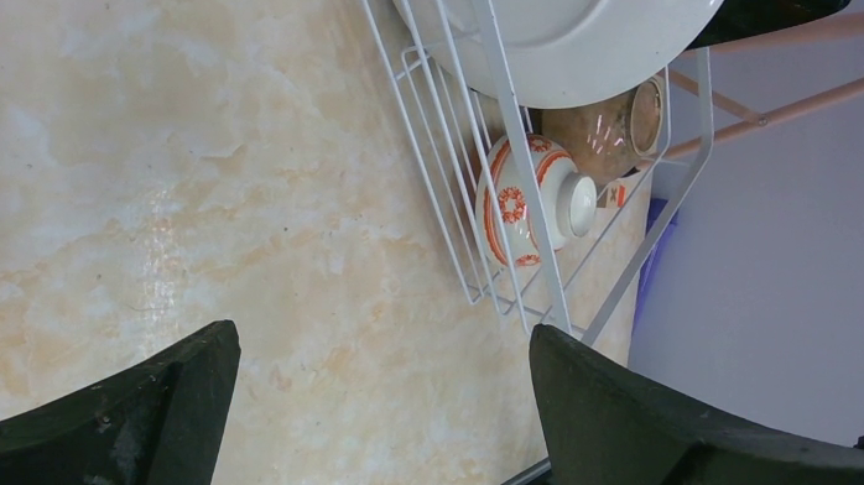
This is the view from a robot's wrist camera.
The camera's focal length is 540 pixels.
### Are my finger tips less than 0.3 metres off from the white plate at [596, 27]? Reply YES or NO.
YES

